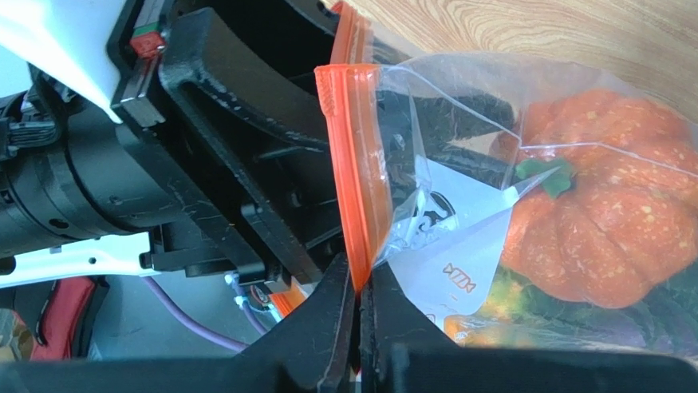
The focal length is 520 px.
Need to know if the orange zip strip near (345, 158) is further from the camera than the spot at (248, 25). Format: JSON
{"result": false}
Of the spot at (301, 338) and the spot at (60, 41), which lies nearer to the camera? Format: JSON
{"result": "spot at (301, 338)"}
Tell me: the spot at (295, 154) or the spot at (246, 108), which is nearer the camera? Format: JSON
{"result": "spot at (246, 108)"}
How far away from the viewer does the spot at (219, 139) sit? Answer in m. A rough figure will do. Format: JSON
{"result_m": 0.13}
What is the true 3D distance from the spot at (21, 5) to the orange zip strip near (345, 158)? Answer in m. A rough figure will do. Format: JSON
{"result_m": 0.08}
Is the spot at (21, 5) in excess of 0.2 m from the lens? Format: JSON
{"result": false}
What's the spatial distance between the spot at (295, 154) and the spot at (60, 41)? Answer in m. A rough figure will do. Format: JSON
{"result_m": 0.06}
